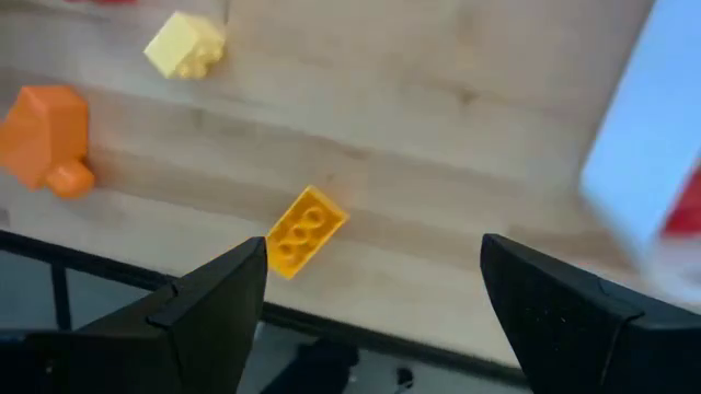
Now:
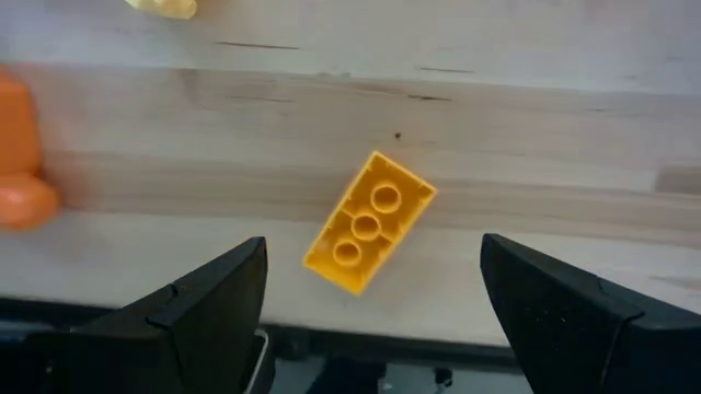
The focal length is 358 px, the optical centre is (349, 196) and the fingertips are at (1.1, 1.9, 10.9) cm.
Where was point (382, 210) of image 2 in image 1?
[310, 226]
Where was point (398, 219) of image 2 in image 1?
[320, 233]
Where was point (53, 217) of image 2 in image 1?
[89, 192]
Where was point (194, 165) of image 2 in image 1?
[191, 172]
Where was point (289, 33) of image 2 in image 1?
[267, 97]
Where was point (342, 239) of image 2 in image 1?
[282, 240]
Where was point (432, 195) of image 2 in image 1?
[342, 221]
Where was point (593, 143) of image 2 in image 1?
[459, 201]
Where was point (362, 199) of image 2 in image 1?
[297, 216]
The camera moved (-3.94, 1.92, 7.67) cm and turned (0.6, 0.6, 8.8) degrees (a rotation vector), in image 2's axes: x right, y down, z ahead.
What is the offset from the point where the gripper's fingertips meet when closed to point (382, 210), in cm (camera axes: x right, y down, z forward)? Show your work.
Same point in image 1: (310, 226)
Lens distortion: small
Corrected for the turn = (310, 226) rotated by (-0.6, -0.6, -8.8) degrees = (312, 236)
Disparity in x = 312 - 382 = -70 px
Pixels from centre = 312 - 349 = -37 px
Depth = (focal length * move right - pixels from centre * move ahead) / disparity = (358 * (-3.94) - (-37) * 7.67) / (-70) = (-1410.52 - (-283.79)) / (-70) = -1126.73 / (-70) = 16.1 cm
Right of the camera = (x - centre x) * depth / focal length = (382 - 349) * 16.1 / 358 = 1.5 cm
Down from the camera = (y - centre y) * depth / focal length = (210 - 196) * 16.1 / 358 = 0.6 cm
Offset = (right, down, depth) - fingertips = (1.5, 0.6, 16.1) - (1.1, 1.9, 10.9) = (0.4, -1.3, 5.2) cm
Between the fingers? no
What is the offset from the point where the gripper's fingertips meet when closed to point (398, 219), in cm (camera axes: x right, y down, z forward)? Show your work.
Same point in image 1: (320, 233)
Lens distortion: small
Corrected for the turn = (320, 233) rotated by (-0.6, -0.6, -8.8) degrees = (323, 241)
Disparity in x = 323 - 398 = -75 px
Pixels from centre = 323 - 349 = -26 px
Depth = (focal length * move right - pixels from centre * move ahead) / disparity = (358 * (-3.94) - (-26) * 7.67) / (-75) = (-1410.52 - (-199.42)) / (-75) = -1211.1 / (-75) = 16.1 cm
Right of the camera = (x - centre x) * depth / focal length = (398 - 349) * 16.1 / 358 = 2.2 cm
Down from the camera = (y - centre y) * depth / focal length = (219 - 196) * 16.1 / 358 = 1.0 cm
Offset = (right, down, depth) - fingertips = (2.2, 1.0, 16.1) - (1.1, 1.9, 10.9) = (1.1, -0.9, 5.2) cm
Between the fingers? no
